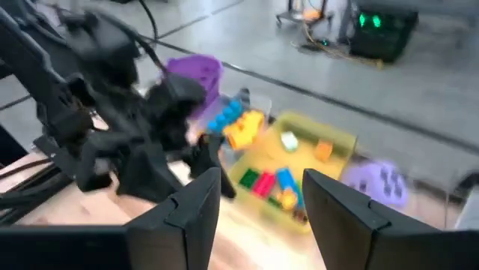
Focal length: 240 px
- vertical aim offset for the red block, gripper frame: 9.0 in down
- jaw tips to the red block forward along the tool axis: 14.0 in
